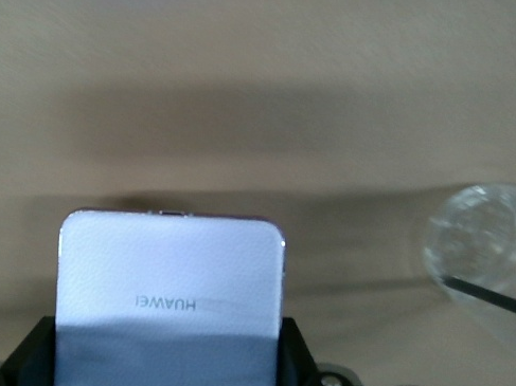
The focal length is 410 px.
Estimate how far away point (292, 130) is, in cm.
18.4
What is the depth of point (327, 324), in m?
0.212
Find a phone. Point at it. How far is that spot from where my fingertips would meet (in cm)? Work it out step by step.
Where the fingertips would meet: at (171, 332), depth ≈ 16.4 cm
Phone: at (168, 313), depth ≈ 13.1 cm
Forward = object depth - fingertip depth = 13.1 - 16.4 = -3.3 cm
Right of the fingertips ≈ 0.1 cm
Down from the fingertips ≈ -1.8 cm
Distance = √(forward² + right² + down²) = √((-3.3)² + 0.1² + (-1.8)²) = 3.8 cm
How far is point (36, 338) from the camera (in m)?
0.133
